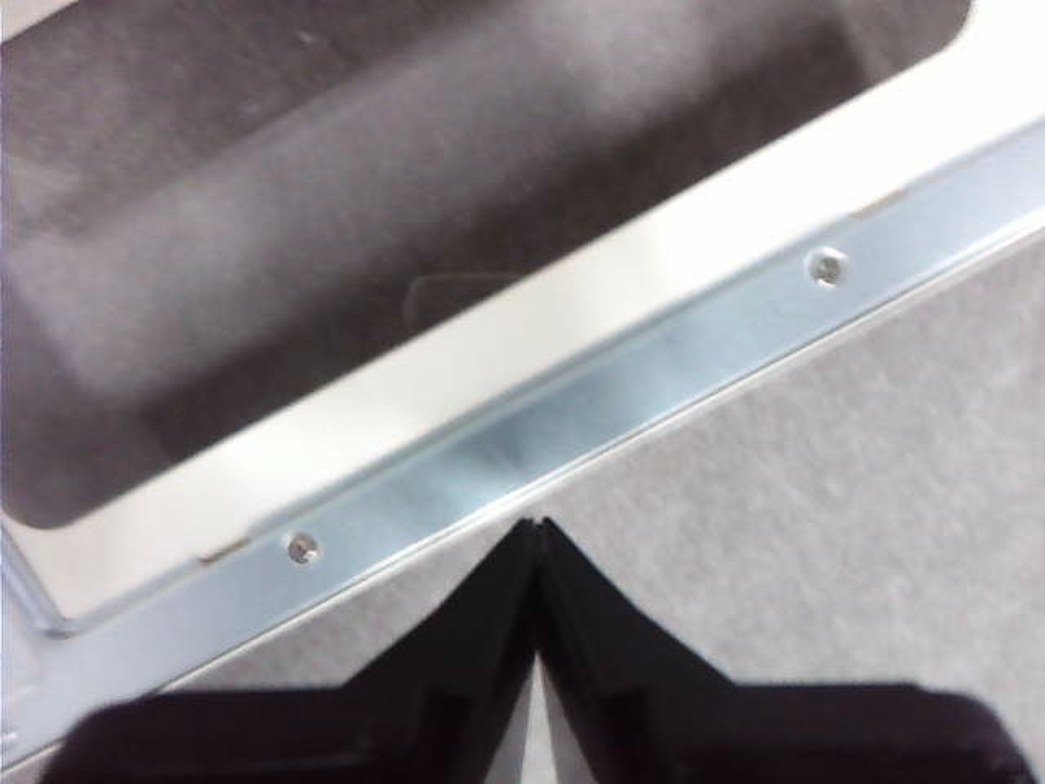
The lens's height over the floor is 20.2cm.
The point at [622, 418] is 5.0cm above the floor.
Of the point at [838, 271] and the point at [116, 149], the point at [116, 149] is lower.
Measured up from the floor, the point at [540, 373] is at 4.8cm.
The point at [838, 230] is 4.7cm above the floor.
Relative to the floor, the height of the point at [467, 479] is 5.0cm.
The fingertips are 8.5cm off the floor.
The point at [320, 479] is 4.7cm above the floor.
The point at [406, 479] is 4.9cm above the floor.
